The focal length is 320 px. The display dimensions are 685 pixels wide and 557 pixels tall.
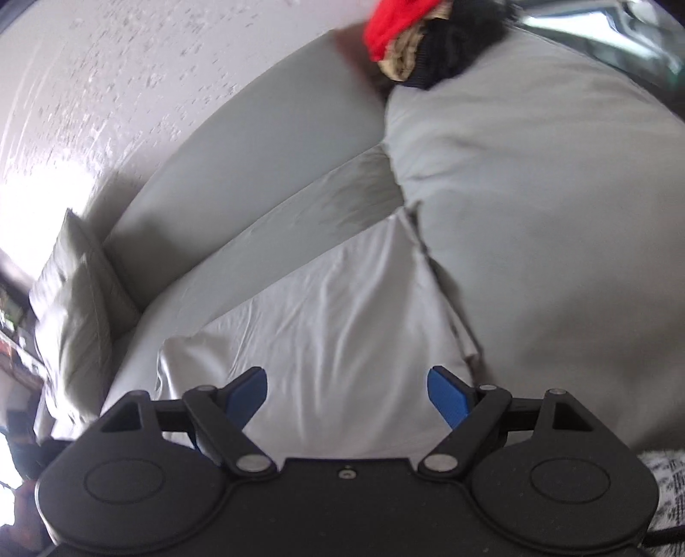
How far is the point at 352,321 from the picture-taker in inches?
10.42

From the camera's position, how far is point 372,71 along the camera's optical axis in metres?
0.468

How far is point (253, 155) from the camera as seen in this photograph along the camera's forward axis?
0.555 m

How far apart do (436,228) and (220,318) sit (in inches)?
12.68

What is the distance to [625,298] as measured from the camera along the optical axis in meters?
0.113

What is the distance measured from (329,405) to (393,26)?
0.478 meters

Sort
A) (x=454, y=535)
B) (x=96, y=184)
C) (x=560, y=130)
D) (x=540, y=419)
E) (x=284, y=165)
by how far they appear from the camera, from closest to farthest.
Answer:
1. (x=454, y=535)
2. (x=540, y=419)
3. (x=560, y=130)
4. (x=284, y=165)
5. (x=96, y=184)

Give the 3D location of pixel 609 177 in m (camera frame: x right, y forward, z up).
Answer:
(0.153, 0.132, 0.070)

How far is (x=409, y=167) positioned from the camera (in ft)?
1.139

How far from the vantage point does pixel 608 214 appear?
128 millimetres

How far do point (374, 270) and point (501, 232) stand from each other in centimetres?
13.0

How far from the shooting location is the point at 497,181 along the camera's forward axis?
206mm

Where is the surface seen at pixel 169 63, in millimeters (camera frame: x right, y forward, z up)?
(-415, 495, 533)

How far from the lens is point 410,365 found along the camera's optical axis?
0.209 meters

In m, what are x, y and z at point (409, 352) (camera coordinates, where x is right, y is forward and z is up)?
(0.040, 0.216, -0.039)

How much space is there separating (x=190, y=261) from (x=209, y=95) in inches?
15.85

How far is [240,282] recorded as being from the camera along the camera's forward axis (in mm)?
463

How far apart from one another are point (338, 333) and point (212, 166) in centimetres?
51.8

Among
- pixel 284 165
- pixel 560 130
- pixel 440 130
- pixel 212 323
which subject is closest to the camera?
pixel 560 130

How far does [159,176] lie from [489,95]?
0.704 meters

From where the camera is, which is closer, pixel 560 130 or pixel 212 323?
pixel 560 130

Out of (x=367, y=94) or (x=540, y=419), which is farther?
(x=367, y=94)

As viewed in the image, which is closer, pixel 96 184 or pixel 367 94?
pixel 367 94
